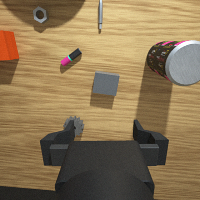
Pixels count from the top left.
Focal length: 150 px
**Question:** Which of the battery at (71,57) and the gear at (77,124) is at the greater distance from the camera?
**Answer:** The gear.

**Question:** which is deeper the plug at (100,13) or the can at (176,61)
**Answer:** The plug.

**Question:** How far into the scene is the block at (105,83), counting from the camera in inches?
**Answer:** 13.1 inches.

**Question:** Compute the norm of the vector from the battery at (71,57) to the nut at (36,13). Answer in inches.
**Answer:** 4.2 inches.

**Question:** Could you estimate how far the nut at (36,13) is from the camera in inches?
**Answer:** 12.0 inches.

